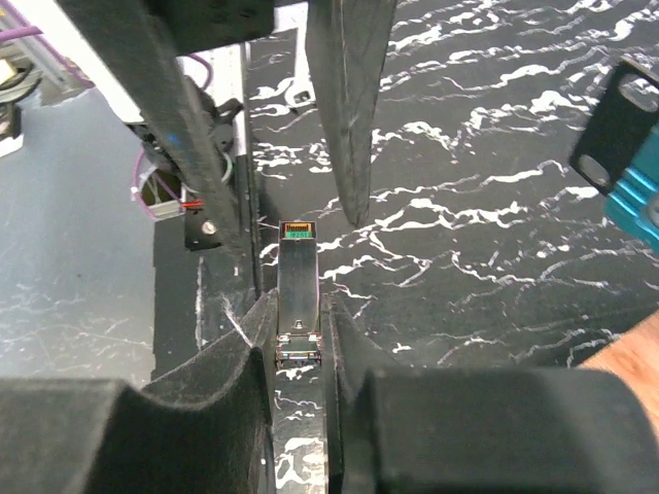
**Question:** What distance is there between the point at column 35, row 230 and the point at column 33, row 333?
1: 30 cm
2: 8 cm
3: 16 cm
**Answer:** 3

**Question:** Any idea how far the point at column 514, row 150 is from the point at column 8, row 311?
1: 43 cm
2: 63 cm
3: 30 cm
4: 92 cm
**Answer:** 2

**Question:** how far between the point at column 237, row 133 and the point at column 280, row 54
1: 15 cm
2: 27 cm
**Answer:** 1

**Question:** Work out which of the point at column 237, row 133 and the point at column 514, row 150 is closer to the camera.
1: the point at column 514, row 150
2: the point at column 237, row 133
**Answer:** 1

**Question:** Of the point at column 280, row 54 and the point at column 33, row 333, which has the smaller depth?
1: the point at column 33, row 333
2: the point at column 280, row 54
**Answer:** 1

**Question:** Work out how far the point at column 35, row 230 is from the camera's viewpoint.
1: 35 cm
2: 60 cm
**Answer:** 2

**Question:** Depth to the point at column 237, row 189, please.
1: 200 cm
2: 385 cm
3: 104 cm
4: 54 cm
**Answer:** 4

